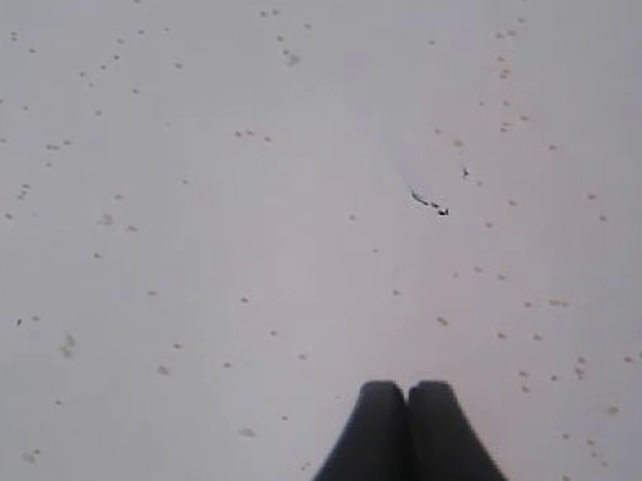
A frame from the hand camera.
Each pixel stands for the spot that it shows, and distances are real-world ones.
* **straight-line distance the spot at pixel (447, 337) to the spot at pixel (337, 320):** 4.0 cm.
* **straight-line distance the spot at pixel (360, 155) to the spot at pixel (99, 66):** 11.3 cm.
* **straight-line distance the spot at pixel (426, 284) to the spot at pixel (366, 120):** 6.3 cm.
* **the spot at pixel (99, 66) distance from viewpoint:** 32.6 cm.
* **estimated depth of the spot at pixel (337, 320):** 28.9 cm.
